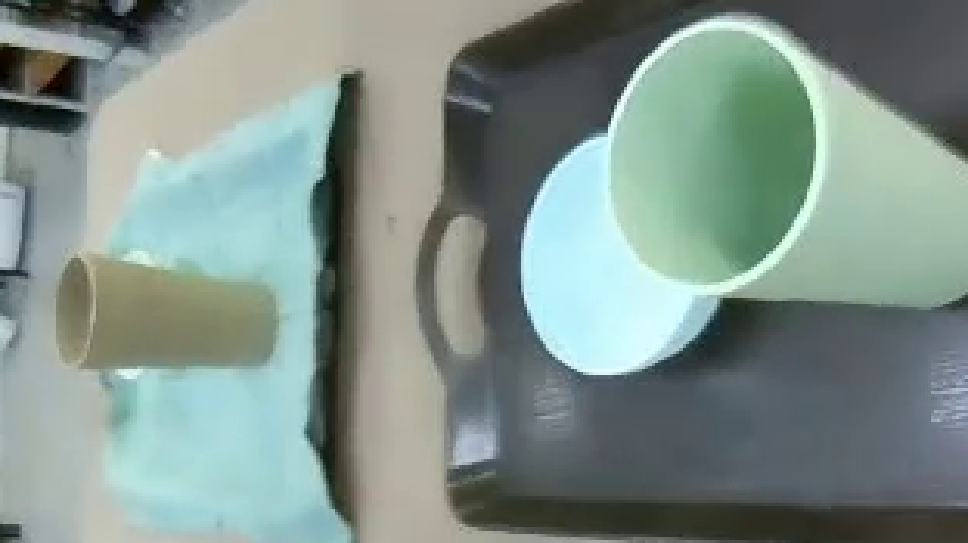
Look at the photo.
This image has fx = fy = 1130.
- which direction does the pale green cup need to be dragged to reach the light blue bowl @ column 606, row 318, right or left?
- left
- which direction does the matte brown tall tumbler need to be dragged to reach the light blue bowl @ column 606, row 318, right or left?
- right
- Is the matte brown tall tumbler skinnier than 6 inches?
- yes
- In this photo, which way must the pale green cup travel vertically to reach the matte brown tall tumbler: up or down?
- down
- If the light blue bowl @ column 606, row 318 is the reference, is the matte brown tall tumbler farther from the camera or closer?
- farther
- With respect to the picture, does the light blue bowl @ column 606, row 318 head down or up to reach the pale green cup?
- up
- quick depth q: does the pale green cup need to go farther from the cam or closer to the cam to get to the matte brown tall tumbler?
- farther
